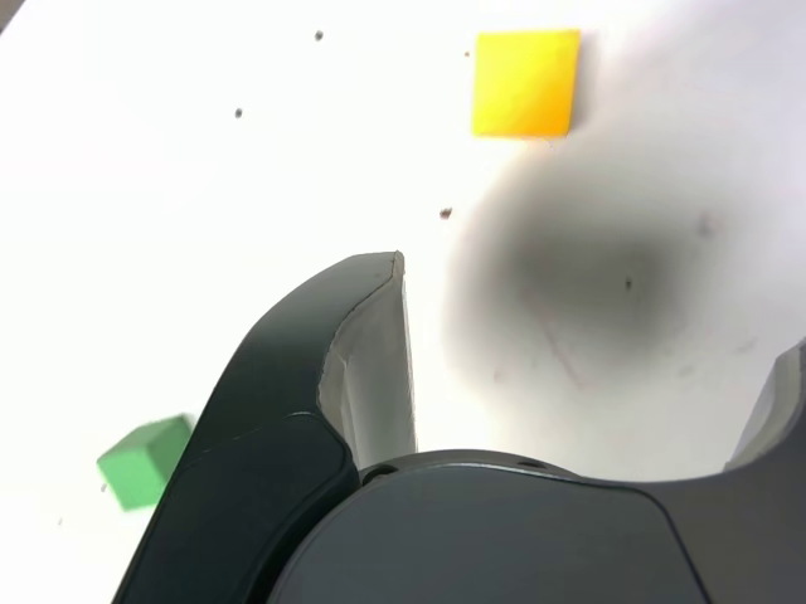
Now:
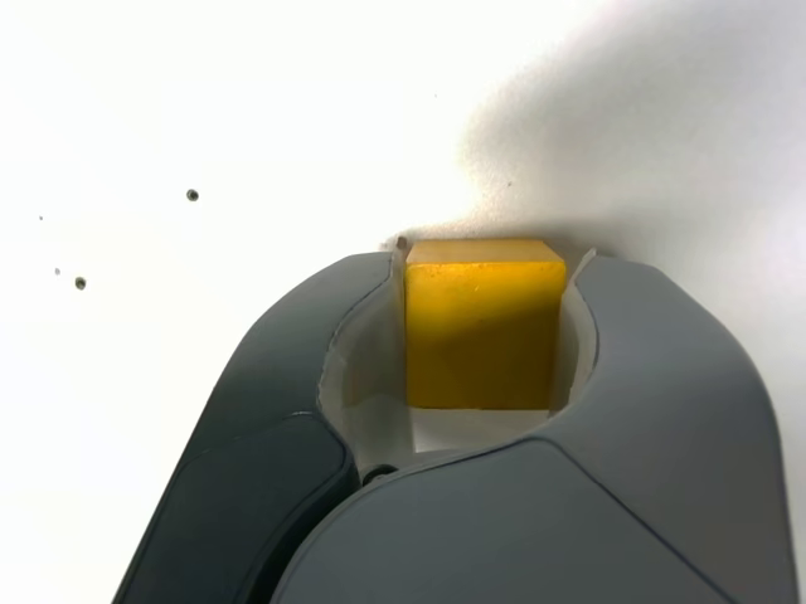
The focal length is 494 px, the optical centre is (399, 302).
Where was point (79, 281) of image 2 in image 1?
[239, 111]
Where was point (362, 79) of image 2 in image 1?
out of view
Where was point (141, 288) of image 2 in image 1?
[283, 111]
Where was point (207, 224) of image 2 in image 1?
[330, 56]
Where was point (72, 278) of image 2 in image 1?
[234, 110]
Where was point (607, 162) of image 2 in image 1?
out of view
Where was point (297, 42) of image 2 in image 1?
out of view
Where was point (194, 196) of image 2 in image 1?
[321, 37]
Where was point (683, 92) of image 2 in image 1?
out of view
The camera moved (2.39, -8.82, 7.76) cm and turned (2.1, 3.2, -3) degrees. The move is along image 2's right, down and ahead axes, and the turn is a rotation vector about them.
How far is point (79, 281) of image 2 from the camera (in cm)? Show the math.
In image 1: (239, 111)
Lens distortion: small
Without the rotation = (239, 111) rotated by (-2.1, -3.2, 3) degrees = (220, 119)
Parallax in y = 119 - 281 = -162 px
Pixels from centre = 119 - 302 = -183 px
Depth = (focal length * move down - pixels from centre * move ahead) / parallax = (494 * (-8.82) - (-183) * 7.76) / (-162) = (-4357.08 - (-1420.08)) / (-162) = -2937 / (-162) = 18.1 cm
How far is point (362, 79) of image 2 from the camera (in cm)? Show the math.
In image 1: out of view, so can't triangulate
Depth ≈ 14.8 cm
